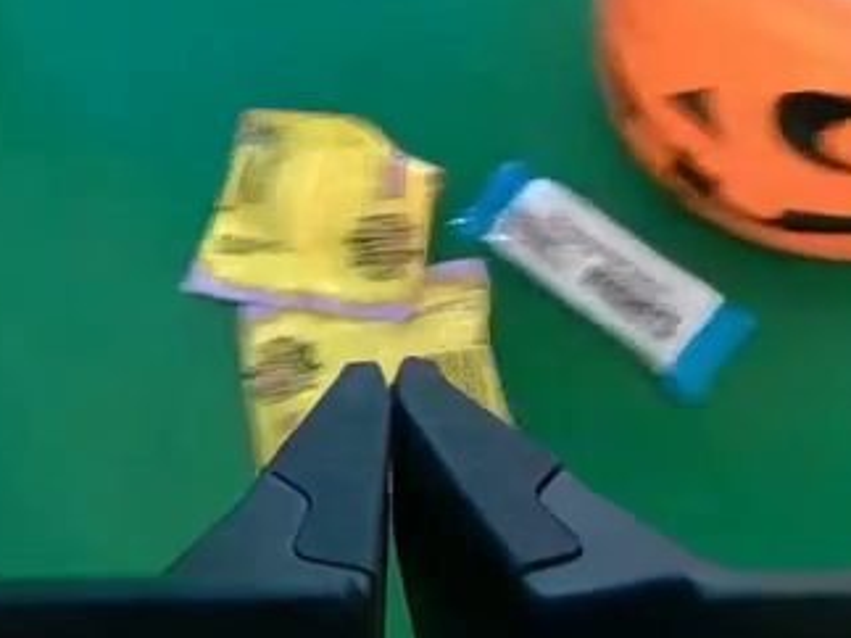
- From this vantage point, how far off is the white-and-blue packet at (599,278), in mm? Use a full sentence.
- From the lens, the white-and-blue packet at (599,278) is about 275 millimetres away.
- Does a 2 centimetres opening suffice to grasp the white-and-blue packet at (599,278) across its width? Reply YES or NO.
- NO
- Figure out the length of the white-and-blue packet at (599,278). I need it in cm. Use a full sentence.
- The longest visible dimension of the white-and-blue packet at (599,278) is 9.4 centimetres.
